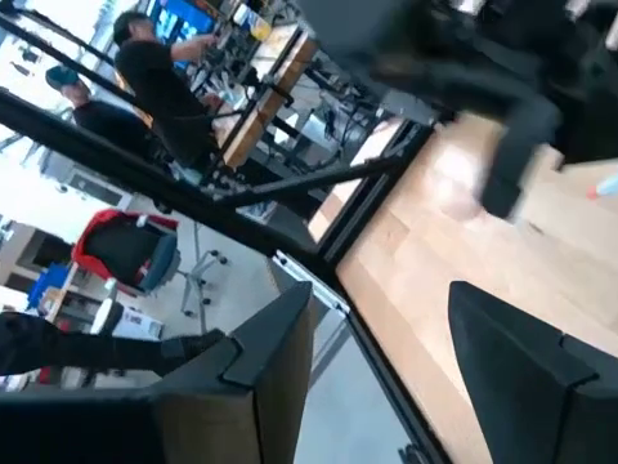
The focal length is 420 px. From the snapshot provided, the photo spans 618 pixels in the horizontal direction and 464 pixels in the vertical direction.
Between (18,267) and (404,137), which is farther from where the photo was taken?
(18,267)

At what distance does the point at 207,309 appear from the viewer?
12.322ft

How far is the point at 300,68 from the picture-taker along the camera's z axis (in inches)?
71.64

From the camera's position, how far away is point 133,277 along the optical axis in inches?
142.70

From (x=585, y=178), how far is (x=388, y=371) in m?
0.315

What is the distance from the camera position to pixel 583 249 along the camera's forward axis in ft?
1.224

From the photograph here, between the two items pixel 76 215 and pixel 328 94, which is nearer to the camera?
pixel 328 94

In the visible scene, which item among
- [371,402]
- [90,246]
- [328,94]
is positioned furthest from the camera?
[90,246]

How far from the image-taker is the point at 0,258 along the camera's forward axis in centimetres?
478.9

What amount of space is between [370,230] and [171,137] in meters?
1.583

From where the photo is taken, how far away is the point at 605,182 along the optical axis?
1.258 ft

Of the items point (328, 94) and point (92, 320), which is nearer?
point (328, 94)

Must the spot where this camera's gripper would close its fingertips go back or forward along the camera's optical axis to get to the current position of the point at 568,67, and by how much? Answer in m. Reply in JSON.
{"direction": "forward", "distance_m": 0.102}

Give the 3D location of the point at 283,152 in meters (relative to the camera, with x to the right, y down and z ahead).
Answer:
(-0.180, -0.595, 3.163)

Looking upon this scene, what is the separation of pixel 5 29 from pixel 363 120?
162.5 centimetres

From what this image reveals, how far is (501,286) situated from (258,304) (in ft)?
8.718

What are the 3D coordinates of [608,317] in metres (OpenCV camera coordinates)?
(0.254, 0.073, 0.330)

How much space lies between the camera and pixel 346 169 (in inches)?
26.32

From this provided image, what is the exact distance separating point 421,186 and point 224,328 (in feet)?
9.503

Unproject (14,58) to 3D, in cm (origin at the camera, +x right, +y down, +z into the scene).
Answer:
(-278.6, -165.1, 421.4)

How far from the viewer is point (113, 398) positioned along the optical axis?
3.6 cm

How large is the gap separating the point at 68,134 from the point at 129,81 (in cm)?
153.8

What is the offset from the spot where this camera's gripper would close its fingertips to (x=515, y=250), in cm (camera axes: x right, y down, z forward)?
(20.5, 0.3, 32.9)

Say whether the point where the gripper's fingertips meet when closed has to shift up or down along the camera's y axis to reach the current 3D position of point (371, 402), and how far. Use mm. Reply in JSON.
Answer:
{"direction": "down", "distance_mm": 202}

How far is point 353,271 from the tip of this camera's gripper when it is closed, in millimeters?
576

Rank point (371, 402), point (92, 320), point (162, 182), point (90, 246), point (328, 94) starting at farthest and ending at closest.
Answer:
point (92, 320) → point (90, 246) → point (328, 94) → point (162, 182) → point (371, 402)

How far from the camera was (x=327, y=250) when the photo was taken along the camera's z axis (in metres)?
0.750
